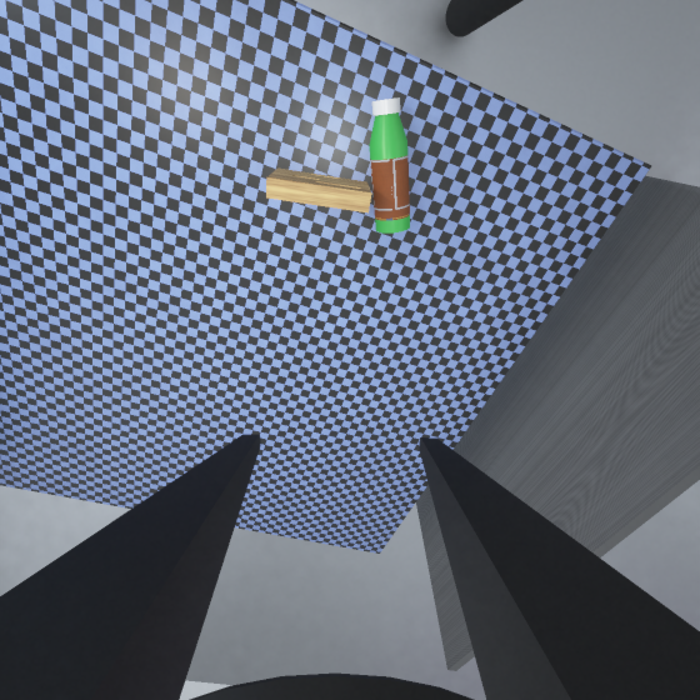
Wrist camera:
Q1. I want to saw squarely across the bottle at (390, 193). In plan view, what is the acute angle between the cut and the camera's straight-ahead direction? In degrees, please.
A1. 83

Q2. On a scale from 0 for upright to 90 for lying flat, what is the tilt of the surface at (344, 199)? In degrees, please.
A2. 90

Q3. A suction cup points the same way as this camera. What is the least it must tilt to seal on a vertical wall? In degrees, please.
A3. 58

